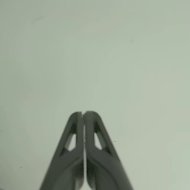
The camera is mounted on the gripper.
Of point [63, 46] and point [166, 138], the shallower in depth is point [63, 46].
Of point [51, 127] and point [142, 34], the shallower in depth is point [142, 34].
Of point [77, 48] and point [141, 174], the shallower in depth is point [77, 48].
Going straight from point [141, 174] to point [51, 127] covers 39 cm.
